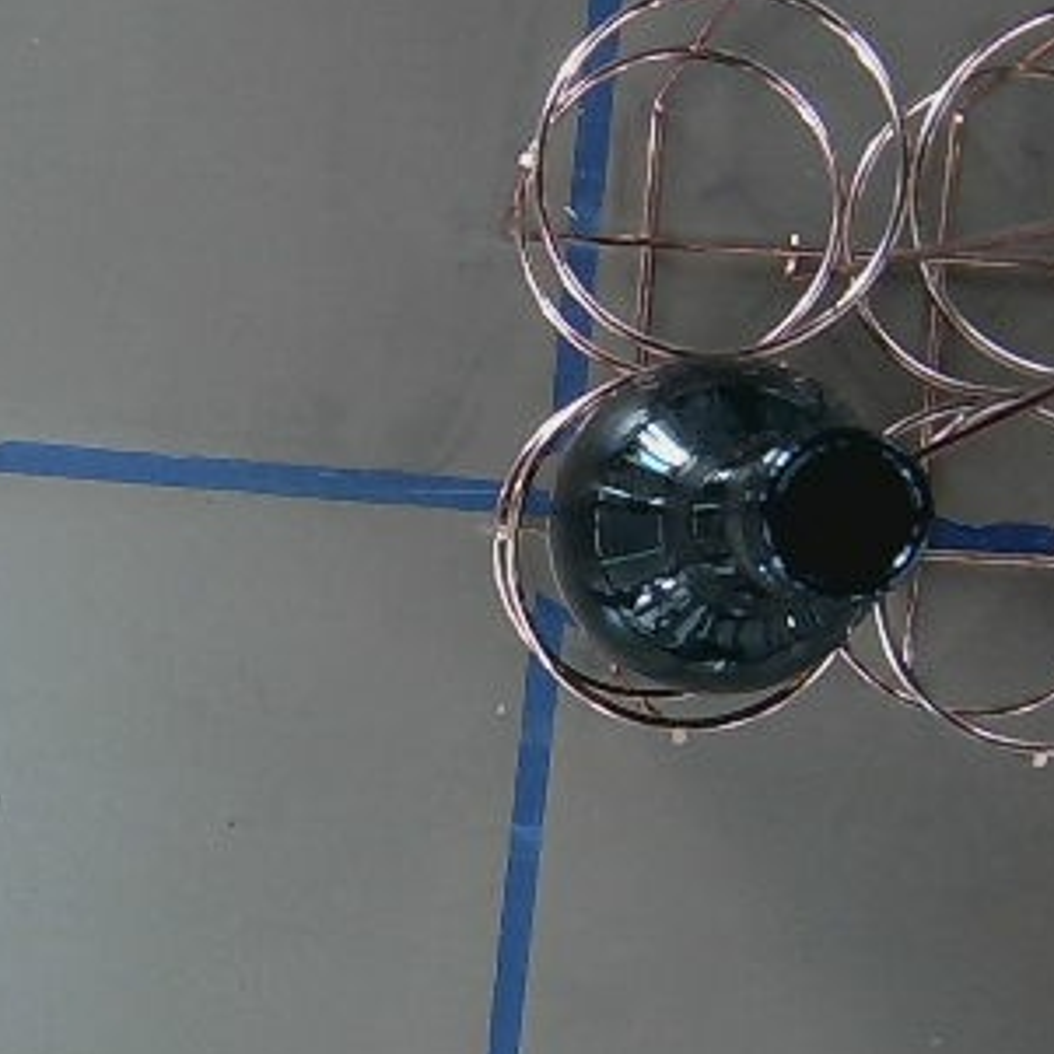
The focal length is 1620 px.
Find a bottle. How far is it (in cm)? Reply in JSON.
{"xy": [733, 523], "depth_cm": 26.4}
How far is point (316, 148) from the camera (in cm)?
48.6
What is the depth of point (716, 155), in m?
0.481
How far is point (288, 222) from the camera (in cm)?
48.8
